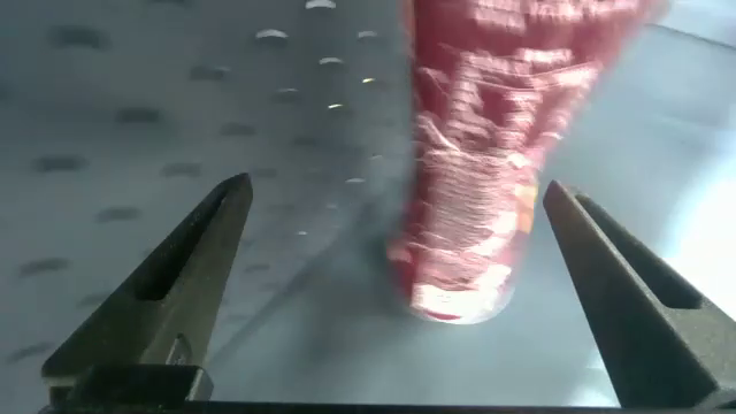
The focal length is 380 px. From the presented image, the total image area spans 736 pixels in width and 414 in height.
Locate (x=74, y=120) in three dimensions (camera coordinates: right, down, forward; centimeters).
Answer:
(-8.0, -2.4, 10.2)

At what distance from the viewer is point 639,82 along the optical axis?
1.070ft

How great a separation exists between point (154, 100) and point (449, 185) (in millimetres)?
96

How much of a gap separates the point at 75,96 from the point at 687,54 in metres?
0.456

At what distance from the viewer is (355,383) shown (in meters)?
0.197

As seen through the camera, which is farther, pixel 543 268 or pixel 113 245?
pixel 543 268

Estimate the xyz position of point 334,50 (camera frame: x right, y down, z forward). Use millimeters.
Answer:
(-15, -68, 160)

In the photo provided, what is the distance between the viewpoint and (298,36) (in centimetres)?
14.3

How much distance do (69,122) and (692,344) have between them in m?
0.151

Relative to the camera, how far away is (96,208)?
119 millimetres

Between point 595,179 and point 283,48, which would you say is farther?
point 595,179

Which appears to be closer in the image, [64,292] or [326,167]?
[64,292]

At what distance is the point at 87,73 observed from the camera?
0.325ft

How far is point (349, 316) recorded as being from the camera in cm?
21.9

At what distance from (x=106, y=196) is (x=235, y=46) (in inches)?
2.52

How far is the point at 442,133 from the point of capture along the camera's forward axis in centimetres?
11.1

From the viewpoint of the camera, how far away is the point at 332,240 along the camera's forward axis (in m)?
0.240
